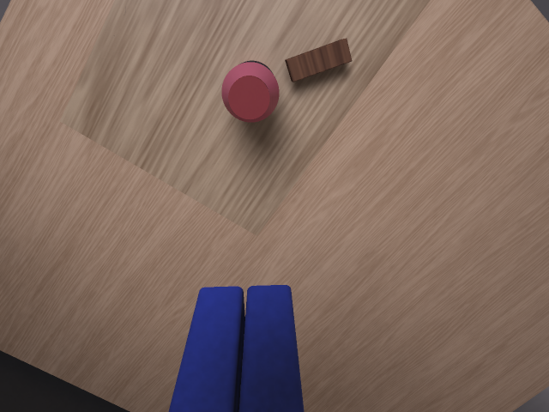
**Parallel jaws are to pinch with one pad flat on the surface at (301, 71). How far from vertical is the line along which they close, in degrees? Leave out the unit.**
0

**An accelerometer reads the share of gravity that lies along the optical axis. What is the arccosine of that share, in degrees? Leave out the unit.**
23

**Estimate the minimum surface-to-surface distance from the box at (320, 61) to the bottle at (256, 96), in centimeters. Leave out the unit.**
1.5

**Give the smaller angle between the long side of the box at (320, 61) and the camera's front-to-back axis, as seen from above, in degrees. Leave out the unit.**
76

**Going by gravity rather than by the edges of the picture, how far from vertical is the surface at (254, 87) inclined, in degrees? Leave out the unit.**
90

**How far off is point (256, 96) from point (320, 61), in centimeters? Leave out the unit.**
11.6

